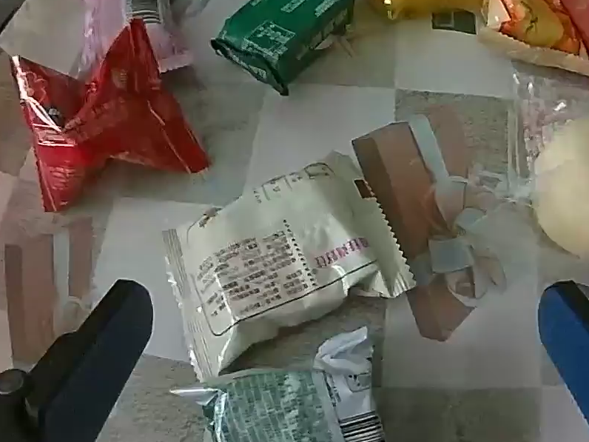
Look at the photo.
Measure the width of the white snack packet at pixel (269, 261) from the image. Use metres. -> Approximately 0.052 meters
The white snack packet at pixel (269, 261) is how far from the camera? Use metres. -> Approximately 0.154 meters
